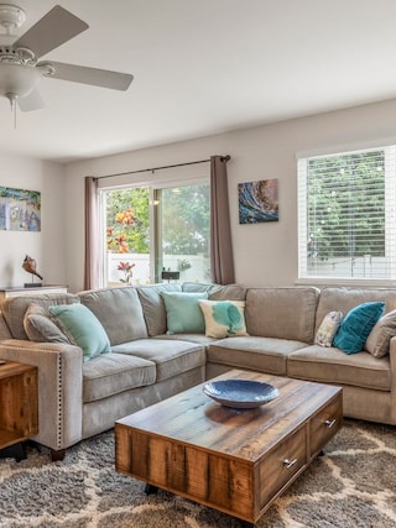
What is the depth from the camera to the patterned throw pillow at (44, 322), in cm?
287.3
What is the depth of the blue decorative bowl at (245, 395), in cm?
233.0
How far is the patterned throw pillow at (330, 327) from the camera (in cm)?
341.8
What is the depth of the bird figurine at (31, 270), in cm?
557.8
